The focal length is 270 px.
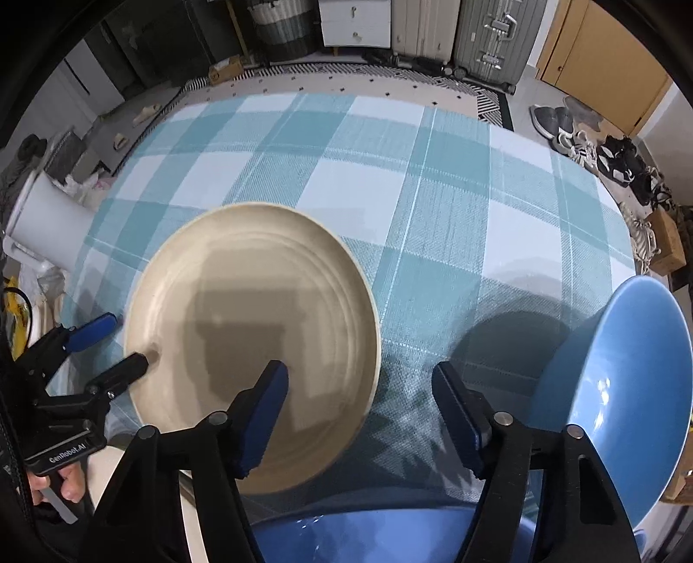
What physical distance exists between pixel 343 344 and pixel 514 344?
134mm

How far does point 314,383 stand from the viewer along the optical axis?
0.590 feet

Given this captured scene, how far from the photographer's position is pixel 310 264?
0.195m

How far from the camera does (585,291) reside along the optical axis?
0.184 meters

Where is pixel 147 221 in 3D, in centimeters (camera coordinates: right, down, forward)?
(-26.6, -9.6, 24.5)

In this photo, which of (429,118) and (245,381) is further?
(429,118)

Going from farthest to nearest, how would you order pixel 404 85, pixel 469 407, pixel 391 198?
pixel 404 85 > pixel 391 198 > pixel 469 407

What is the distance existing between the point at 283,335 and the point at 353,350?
54 mm

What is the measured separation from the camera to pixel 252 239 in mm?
203

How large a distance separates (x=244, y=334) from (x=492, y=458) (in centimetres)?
18.4

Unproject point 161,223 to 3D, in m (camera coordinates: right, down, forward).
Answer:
(-0.236, -0.089, 0.242)

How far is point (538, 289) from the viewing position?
189 mm

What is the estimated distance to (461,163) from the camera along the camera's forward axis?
0.221 m

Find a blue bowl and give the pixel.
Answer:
(614, 389)

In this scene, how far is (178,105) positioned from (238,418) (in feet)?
6.760

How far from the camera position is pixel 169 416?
0.166m

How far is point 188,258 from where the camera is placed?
194mm
